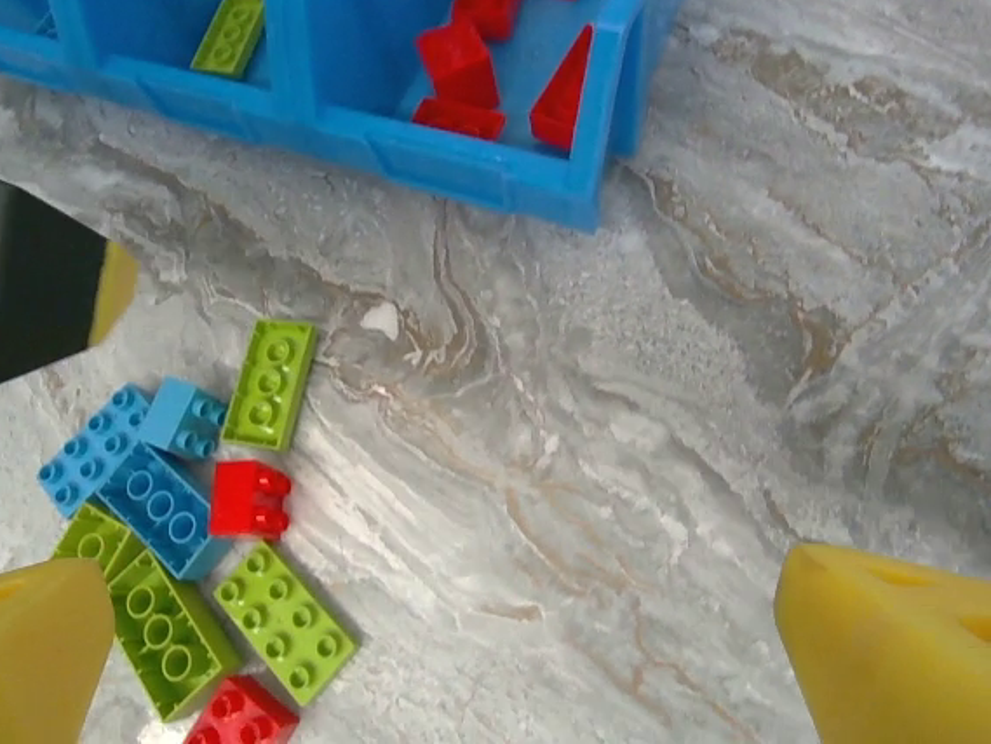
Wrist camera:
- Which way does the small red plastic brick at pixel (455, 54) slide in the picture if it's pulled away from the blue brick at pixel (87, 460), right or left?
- Right
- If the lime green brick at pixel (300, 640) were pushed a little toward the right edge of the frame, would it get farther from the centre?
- No
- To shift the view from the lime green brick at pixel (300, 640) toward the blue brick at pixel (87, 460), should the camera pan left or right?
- Left
